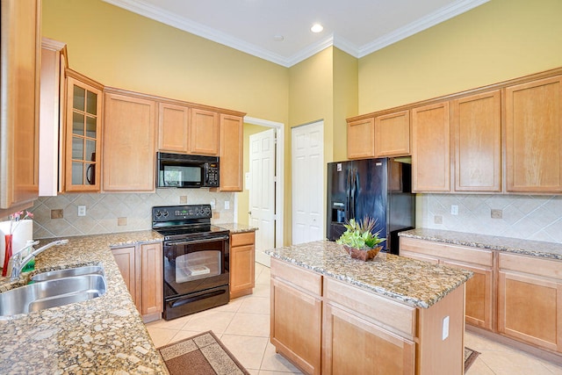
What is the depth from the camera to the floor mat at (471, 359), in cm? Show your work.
Edges: (479, 352), (464, 373)
True size parallel to the image plane ≈ 21.9 cm
Size in the image = sqrt((479 - 464)^2 + (373 - 352)^2) = 26 px
Focal length ≈ 270 px
Distance from the camera = focal length * true size / size in the image = 270 * 21.9 / 26 = 227.4 cm
